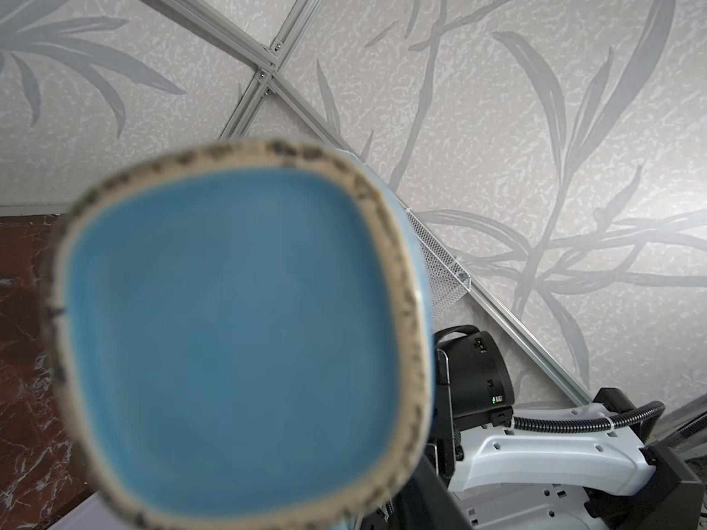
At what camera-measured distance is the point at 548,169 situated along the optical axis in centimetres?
58.3

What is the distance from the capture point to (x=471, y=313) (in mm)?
663

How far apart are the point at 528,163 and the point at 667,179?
202 mm

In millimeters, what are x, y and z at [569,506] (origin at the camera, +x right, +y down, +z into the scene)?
(228, 239, 342)

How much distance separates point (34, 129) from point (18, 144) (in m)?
0.029

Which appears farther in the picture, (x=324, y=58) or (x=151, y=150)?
(x=324, y=58)

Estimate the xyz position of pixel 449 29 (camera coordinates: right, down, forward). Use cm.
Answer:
(17.7, -41.0, 58.6)

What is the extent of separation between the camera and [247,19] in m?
0.565

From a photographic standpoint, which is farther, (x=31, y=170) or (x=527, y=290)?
(x=527, y=290)

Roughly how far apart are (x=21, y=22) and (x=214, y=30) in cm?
24.3

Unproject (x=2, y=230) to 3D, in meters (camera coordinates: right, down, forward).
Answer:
(-0.513, -0.047, 0.413)

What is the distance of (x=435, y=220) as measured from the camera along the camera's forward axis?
0.654 meters

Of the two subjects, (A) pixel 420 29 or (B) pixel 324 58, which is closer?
(A) pixel 420 29

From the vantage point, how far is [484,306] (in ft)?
2.058

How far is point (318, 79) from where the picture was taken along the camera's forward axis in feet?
2.199

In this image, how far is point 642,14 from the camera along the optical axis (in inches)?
20.10

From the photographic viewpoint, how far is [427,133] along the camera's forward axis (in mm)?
629

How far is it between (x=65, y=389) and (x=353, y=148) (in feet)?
2.247

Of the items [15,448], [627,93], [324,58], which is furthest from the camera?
[324,58]

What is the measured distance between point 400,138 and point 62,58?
1.822 ft

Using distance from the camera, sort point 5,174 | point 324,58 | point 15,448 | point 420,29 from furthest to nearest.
1. point 324,58
2. point 420,29
3. point 5,174
4. point 15,448

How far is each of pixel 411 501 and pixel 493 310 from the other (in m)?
0.613

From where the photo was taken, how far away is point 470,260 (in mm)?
648
